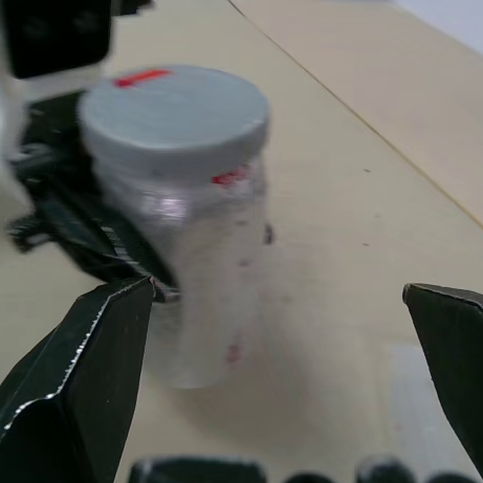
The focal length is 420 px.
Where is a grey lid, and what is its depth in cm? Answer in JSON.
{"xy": [187, 123], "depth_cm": 11.0}
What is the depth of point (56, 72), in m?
0.158
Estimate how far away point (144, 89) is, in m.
0.119
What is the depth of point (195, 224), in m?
0.119
